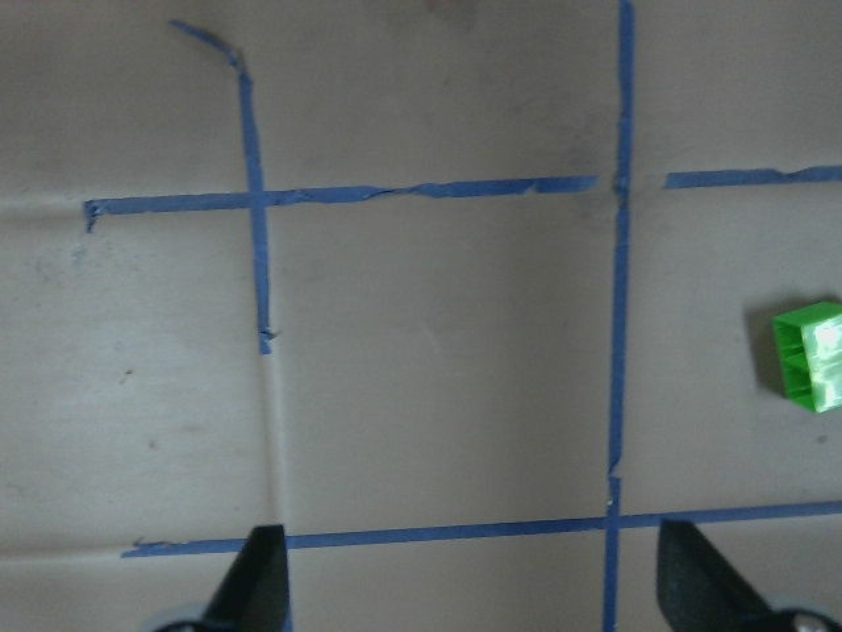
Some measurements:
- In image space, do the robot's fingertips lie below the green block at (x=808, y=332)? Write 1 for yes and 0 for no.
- 1
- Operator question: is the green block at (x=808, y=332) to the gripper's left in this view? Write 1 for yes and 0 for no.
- 0
